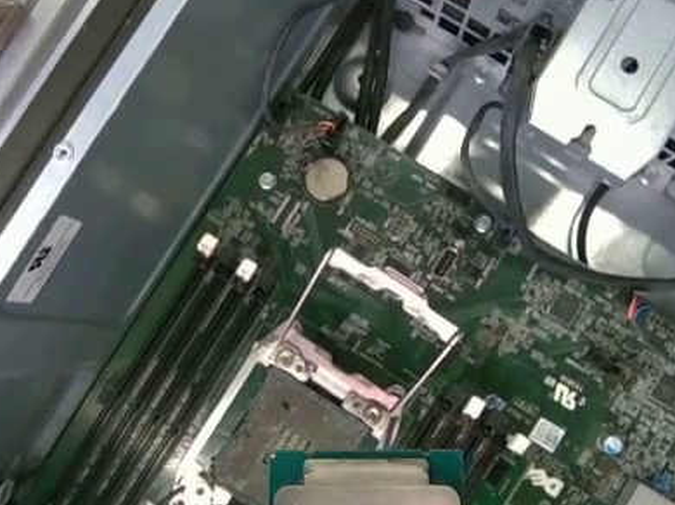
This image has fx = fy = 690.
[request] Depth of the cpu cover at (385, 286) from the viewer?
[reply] The depth is 0.306 m.
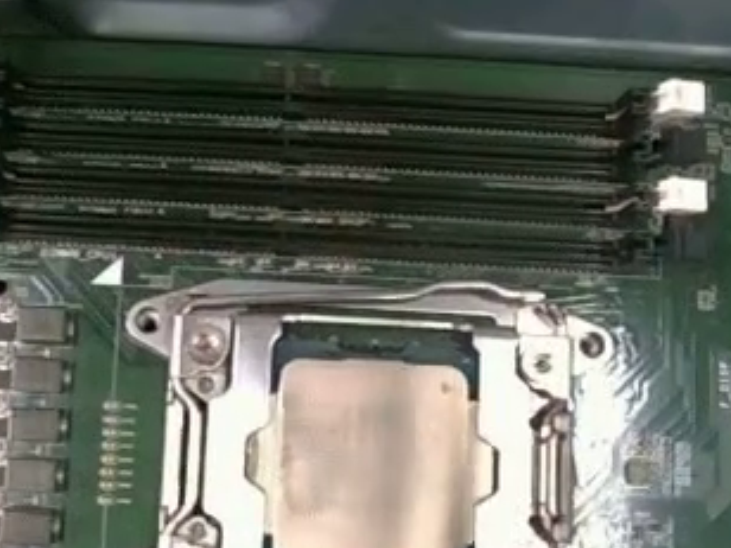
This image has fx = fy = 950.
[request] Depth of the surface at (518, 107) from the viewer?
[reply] The depth is 0.213 m.
